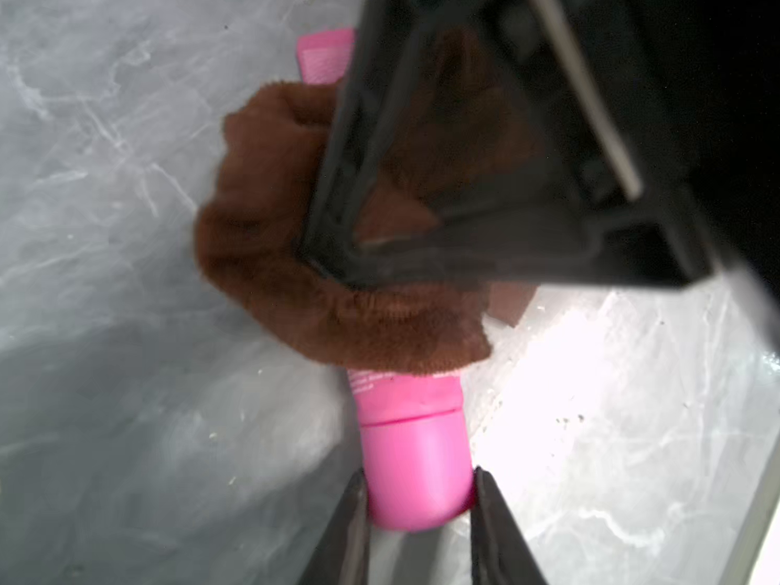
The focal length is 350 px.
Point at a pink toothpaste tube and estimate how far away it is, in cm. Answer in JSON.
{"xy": [414, 437], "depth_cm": 9.0}
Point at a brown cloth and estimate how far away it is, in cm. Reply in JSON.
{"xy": [410, 328], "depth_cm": 9.4}
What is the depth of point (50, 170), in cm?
11.0
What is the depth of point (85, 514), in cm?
9.5
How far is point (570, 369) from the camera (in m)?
0.12
